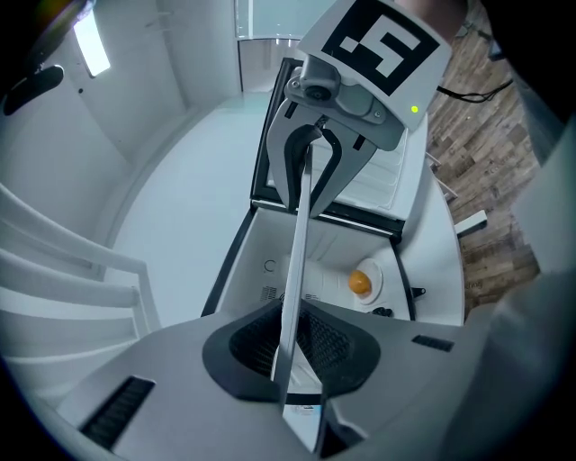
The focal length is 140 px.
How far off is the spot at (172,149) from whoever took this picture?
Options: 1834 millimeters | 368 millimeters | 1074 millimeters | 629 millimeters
1074 millimeters

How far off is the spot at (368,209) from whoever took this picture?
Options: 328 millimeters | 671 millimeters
328 millimeters

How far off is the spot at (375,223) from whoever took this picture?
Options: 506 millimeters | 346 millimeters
346 millimeters

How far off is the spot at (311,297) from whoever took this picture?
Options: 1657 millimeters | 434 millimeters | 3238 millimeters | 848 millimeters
434 millimeters

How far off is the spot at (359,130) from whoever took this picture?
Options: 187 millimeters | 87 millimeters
87 millimeters

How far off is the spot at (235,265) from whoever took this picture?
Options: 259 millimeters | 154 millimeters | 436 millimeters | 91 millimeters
259 millimeters

